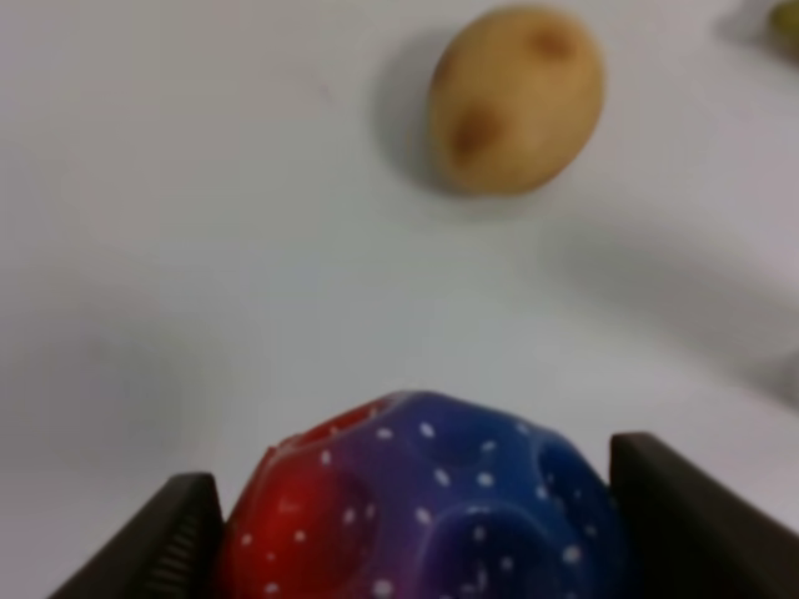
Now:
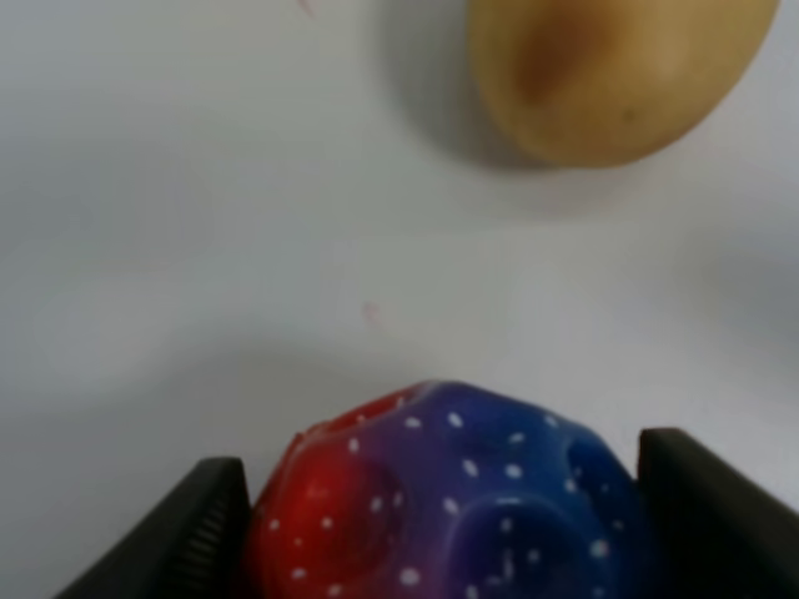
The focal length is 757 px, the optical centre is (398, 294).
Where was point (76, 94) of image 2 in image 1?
[197, 159]
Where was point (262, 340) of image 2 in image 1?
[308, 308]
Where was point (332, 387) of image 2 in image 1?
[349, 336]
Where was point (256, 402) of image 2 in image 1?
[305, 344]
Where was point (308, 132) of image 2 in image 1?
[336, 184]
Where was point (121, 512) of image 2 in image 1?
[228, 403]
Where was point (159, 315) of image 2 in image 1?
[248, 292]
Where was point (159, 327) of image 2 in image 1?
[248, 299]
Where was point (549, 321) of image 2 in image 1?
[478, 300]
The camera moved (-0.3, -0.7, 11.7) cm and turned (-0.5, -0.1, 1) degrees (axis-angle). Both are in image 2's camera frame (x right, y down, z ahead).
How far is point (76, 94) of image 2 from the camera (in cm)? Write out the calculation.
In image 1: (197, 159)
Lens distortion: small
With the camera's turn undone = (197, 159) rotated by (0.5, 0.1, -1) degrees = (196, 156)
Disparity in x = 196 - 76 = 120 px
Pixels from centre = 196 - 398 = -202 px
Depth = (focal length * move right - pixels from centre * move ahead) / disparity = (757 * (-0.3) - (-202) * 11.7) / 120 = (-227.1 - (-2363.4)) / 120 = 2136.3 / 120 = 17.8 cm
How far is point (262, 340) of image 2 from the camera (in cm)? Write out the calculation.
In image 1: (308, 308)
Lens distortion: small
With the camera's turn undone = (308, 308) rotated by (0.5, 0.1, -1) degrees = (310, 303)
Disparity in x = 310 - 262 = 48 px
Pixels from centre = 310 - 398 = -88 px
Depth = (focal length * move right - pixels from centre * move ahead) / disparity = (757 * (-0.3) - (-88) * 11.7) / 48 = (-227.1 - (-1029.6)) / 48 = 802.5 / 48 = 16.7 cm
